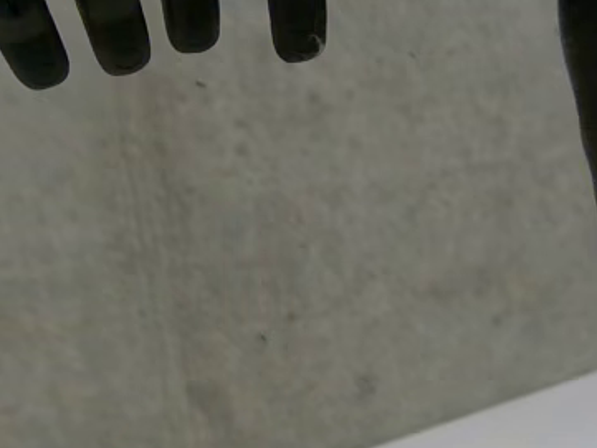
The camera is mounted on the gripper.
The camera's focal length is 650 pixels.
Please tell me the depth of the surface at (x=96, y=308) as seen from the camera. I need it in inches. Leave out the unit.
24.7
i need the depth for the surface at (x=543, y=414)
I need it in inches. Leave out the unit.
29.9
Quick one: depth of the surface at (x=318, y=295)? I need it in inches. Leave out the unit.
28.3
The surface at (x=573, y=257) or the surface at (x=81, y=409), farther from camera?
surface at (x=573, y=257)
Say the depth of the surface at (x=316, y=405). I need it in inches. Leave out the unit.
28.0
What's the distance from my viewpoint to the surface at (x=513, y=402)? I need it in inches. Leave out the unit.
31.6
So how far is the surface at (x=318, y=295) from the surface at (x=543, y=414)? I need it in inches. Leave out the unit.
12.3
